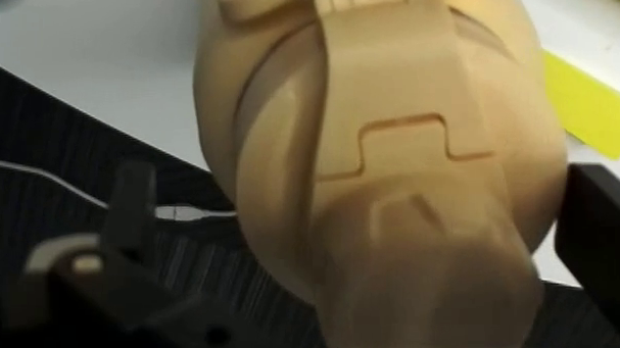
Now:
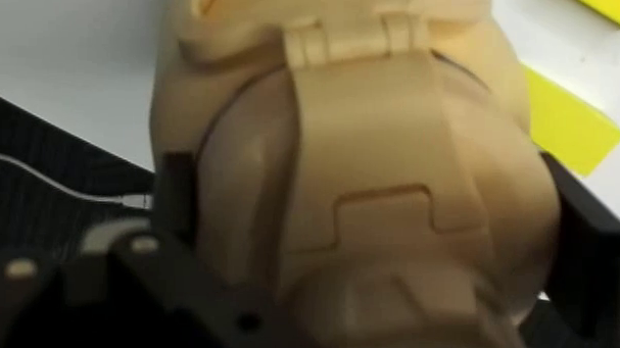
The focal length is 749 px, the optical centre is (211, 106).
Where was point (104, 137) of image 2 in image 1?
[146, 130]
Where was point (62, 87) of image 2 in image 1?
[106, 82]
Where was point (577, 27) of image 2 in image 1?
[602, 15]
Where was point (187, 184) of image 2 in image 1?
moved
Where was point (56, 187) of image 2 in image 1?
[88, 199]
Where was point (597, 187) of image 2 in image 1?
out of view
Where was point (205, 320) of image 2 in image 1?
on the gripper
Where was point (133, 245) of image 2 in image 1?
on the gripper
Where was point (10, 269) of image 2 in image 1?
on the gripper
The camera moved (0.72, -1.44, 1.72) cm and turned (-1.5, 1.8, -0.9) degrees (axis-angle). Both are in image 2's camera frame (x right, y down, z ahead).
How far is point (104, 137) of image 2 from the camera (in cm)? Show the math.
Match in image 1: (146, 130)
Lens distortion: small
Without the rotation = (146, 130) rotated by (1.5, -1.8, 0.9) degrees = (122, 109)
Parallax in y = 109 - 137 = -28 px
Pixels from centre = 109 - 106 = 3 px
Depth = (focal length · move down - pixels from centre · move ahead) / parallax = (749 · (-1.44) - 3 · 1.72) / (-28) = (-1078.56 - 5.16) / (-28) = -1083.72 / (-28) = 38.7 cm
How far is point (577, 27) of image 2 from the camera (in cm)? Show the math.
Match in image 1: (602, 15)
Lens distortion: small
Without the rotation = (602, 15) rotated by (1.5, -1.8, 0.9) degrees = (575, 3)
Parallax in y = 3 - 27 = -24 px
Pixels from centre = 3 - 106 = -103 px
Depth = (focal length · move down - pixels from centre · move ahead) / parallax = (749 · (-1.44) - (-103) · 1.72) / (-24) = (-1078.56 - (-177.16)) / (-24) = -901.4 / (-24) = 37.6 cm
